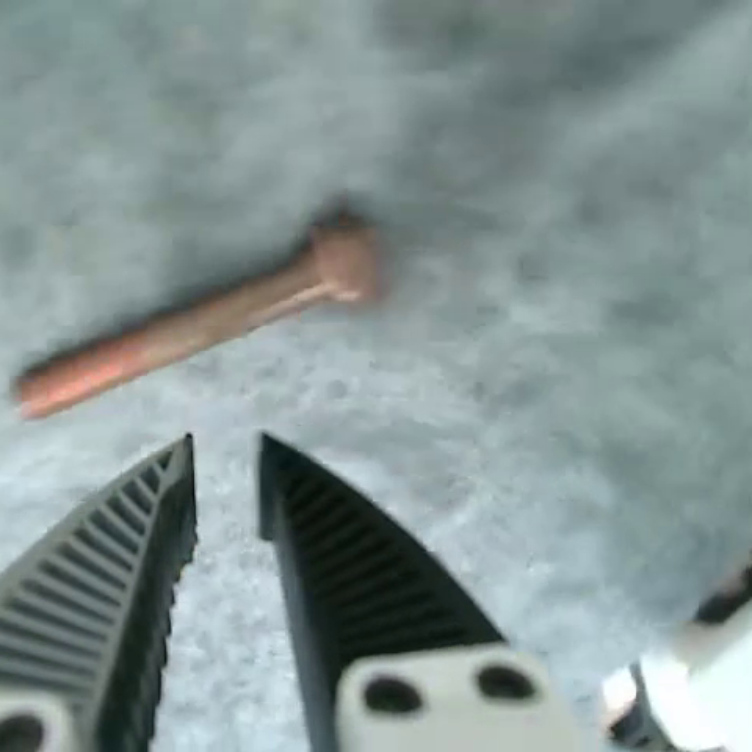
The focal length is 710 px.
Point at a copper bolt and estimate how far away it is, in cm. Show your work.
Pixel: (196, 321)
Opposite edges: (18, 381), (374, 253)
Size in the image = √((374 − 18)² + (381 − 253)²) = 378 px
True size ≈ 7.4 cm
Distance = focal length × true size ÷ size in the image = 710 × 7.4 ÷ 378 = 13.9 cm
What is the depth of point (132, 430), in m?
0.150
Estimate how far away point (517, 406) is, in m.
0.169
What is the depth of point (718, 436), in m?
0.190
